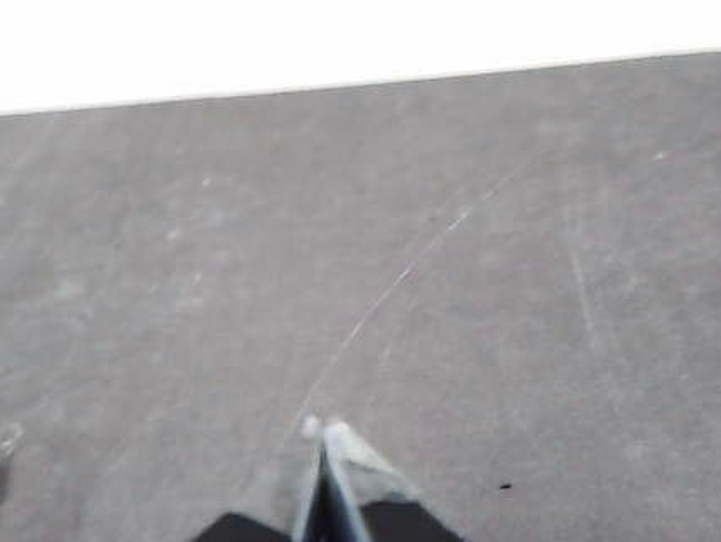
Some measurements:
**By how much does the camera's distance to pixel (195, 220) exceed its distance to pixel (532, 328)? [mm] Use a full sentence.**
Along the optical axis, pixel (195, 220) is offset behind pixel (532, 328) by 127 mm.

**Estimate the distance between the camera and pixel (9, 394). [mm] Use a full sentence.**
The depth of pixel (9, 394) is 409 mm.

**Find out if pixel (696, 504) is farther than 600 mm from the camera**
No

**Looking at this photo, what's the depth of pixel (552, 201)? [mm] Use a full sentence.**
Pixel (552, 201) appears at a camera distance of 564 mm.

**What's the depth of pixel (645, 520) in this frame? [mm] Use a full sentence.**
The scene depth at pixel (645, 520) is 326 mm.

**How far is pixel (517, 37) from me, looking through this camera? [mm] Use a full sentence.**
From where the picture was taken, pixel (517, 37) is about 778 mm away.

**Measure how far pixel (195, 220) and pixel (696, 504) are from each other. [mm] Use a full sentence.**
From pixel (195, 220) to pixel (696, 504) it is 381 mm.

